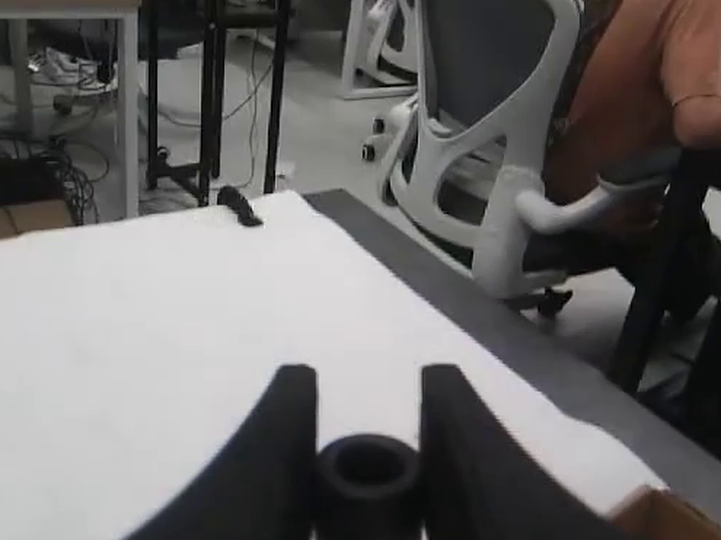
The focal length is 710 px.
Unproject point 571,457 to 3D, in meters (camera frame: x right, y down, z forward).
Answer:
(0.146, 0.129, 0.507)

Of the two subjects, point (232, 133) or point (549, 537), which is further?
point (232, 133)

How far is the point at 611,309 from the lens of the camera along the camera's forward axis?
1975 mm

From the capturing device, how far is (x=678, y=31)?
1.248m

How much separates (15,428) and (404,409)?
0.259 metres

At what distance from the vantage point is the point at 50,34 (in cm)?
259.3

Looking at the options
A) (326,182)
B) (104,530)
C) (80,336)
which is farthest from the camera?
(326,182)

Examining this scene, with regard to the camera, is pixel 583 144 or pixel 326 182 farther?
pixel 326 182

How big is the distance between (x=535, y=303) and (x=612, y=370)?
38.2 centimetres

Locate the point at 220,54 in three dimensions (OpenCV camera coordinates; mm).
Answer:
(-409, -629, 2068)

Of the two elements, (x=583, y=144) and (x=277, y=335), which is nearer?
(x=277, y=335)

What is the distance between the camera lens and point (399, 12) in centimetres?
271.2

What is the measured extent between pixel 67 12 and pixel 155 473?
1388 mm

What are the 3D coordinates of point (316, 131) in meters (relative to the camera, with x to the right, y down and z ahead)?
(-0.190, -0.602, 3.089)

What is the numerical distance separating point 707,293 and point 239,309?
4.792ft

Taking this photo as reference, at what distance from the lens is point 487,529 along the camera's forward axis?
0.244ft

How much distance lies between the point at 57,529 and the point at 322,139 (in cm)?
271.3

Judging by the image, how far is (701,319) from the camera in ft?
6.266

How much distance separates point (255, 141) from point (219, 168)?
1.212ft

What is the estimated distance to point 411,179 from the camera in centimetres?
158.0

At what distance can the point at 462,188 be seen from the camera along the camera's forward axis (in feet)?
5.070

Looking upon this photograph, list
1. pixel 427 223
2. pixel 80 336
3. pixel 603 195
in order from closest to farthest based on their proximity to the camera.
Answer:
1. pixel 80 336
2. pixel 603 195
3. pixel 427 223

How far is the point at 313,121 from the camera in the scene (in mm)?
3196
